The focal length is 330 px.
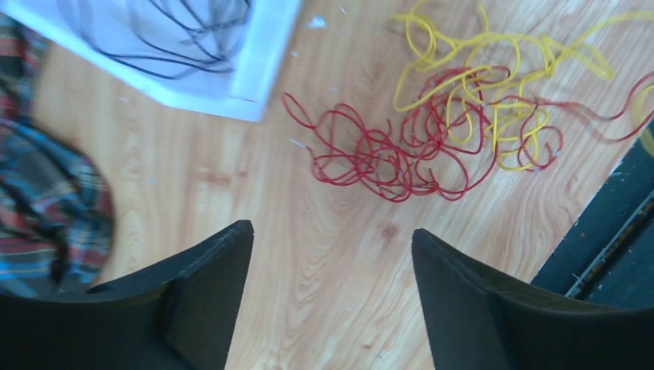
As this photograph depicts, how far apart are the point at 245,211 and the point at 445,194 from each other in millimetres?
183

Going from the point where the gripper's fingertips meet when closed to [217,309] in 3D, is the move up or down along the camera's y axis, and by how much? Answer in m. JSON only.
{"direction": "down", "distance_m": 0.021}

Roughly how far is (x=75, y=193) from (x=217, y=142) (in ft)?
0.572

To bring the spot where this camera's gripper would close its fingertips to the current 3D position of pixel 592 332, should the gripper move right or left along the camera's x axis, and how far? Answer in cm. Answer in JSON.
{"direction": "right", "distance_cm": 3.8}

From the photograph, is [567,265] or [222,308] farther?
[567,265]

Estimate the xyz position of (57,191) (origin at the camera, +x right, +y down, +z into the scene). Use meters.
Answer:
(-0.286, 0.003, 0.342)

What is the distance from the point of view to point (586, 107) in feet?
0.691

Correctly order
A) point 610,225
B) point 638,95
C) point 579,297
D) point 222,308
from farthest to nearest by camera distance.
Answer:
point 579,297 → point 610,225 → point 638,95 → point 222,308

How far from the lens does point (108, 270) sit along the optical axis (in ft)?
1.354

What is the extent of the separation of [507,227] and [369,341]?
173 mm

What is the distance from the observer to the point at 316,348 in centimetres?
35.3

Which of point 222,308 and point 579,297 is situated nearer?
point 222,308

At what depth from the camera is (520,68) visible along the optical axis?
21.4 centimetres

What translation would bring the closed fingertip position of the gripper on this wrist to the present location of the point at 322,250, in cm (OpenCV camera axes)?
(-0.9, 3.9, 15.9)

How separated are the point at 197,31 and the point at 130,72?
0.079 meters

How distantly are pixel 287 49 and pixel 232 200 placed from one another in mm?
147

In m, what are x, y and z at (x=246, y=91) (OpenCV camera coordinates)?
(-0.061, -0.068, 0.234)

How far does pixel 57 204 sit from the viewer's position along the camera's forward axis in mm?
348

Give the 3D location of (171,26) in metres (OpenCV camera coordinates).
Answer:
(-0.133, -0.133, 0.271)

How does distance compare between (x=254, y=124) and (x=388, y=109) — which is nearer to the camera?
(x=388, y=109)

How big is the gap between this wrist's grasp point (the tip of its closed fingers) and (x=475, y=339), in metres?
0.079

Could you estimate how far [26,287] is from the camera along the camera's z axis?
0.390m

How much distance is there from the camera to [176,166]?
0.327 meters

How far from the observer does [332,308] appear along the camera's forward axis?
1.076ft

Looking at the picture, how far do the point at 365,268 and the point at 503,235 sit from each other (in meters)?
0.118

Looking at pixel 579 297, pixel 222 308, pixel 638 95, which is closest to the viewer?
pixel 222 308

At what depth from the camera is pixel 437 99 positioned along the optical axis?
23.6 cm
